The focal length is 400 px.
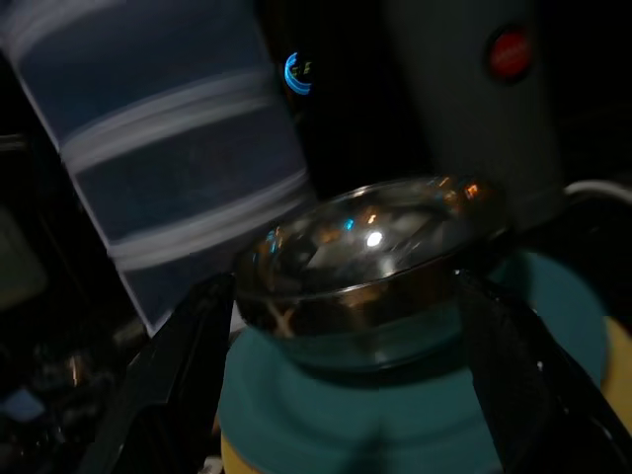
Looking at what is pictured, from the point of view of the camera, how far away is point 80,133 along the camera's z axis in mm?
373

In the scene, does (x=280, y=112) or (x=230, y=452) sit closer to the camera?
(x=230, y=452)

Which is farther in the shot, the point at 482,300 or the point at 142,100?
the point at 142,100

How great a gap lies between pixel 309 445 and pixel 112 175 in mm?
309

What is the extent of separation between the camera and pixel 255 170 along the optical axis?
0.40m

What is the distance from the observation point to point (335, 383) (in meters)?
0.22

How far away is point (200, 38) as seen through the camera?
0.37 meters

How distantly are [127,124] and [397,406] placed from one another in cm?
32.1

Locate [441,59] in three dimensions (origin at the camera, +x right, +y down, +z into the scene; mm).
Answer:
(111, -156, 358)

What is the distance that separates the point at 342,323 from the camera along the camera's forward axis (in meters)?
0.18

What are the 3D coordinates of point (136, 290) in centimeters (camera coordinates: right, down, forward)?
(-19.0, 6.0, 41.5)

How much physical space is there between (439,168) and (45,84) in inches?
15.30

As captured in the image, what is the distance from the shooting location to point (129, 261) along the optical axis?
0.40 metres

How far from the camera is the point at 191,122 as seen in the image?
35.7 cm

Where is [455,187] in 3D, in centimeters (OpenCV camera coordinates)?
(8.7, -2.9, 25.3)

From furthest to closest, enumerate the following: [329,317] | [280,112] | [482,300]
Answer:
[280,112]
[329,317]
[482,300]

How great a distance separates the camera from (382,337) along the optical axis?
0.18m

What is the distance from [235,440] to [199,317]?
137 millimetres

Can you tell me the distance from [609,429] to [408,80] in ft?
1.26

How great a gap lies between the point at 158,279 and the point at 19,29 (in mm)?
250

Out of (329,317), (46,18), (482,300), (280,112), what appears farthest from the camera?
(280,112)

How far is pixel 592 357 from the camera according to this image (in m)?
0.17

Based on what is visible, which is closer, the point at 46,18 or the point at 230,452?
the point at 230,452
